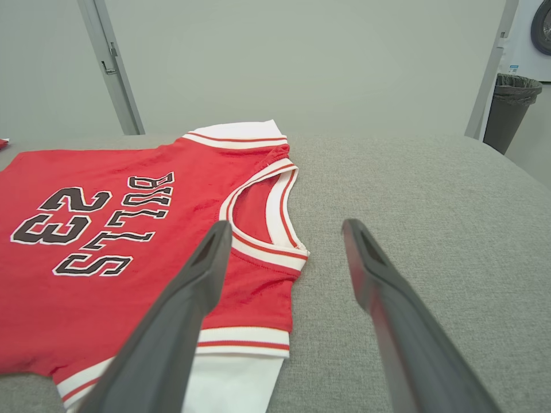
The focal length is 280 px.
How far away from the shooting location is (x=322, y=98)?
2.421 ft

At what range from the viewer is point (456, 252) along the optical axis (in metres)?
0.252

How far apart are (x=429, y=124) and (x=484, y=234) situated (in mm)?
579

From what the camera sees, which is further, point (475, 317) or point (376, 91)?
point (376, 91)

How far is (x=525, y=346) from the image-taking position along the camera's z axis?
7.47 inches

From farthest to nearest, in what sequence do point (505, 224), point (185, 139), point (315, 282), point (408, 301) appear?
1. point (185, 139)
2. point (505, 224)
3. point (315, 282)
4. point (408, 301)

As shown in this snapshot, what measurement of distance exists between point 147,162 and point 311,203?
0.734 feet

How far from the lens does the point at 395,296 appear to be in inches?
2.92

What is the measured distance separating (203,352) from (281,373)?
55 millimetres

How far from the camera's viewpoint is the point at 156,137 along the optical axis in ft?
1.653

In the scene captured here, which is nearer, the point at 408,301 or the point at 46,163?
the point at 408,301

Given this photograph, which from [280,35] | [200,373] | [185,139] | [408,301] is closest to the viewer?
[408,301]

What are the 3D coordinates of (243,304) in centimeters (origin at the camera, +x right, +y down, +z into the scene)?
(-2.4, 7.4, 21.6)

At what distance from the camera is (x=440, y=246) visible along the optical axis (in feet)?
0.847

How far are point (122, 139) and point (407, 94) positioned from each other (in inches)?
26.15

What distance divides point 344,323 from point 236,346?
8.0cm

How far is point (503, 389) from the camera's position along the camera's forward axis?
0.174 meters

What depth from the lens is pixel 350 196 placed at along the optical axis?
0.320 m

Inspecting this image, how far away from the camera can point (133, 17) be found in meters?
0.676

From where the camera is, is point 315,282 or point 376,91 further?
point 376,91

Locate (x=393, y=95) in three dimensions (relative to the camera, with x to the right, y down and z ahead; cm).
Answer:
(30.2, -28.4, 71.4)

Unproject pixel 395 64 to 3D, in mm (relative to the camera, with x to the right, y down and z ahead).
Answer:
(289, -343, 672)

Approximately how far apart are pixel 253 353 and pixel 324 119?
689 millimetres
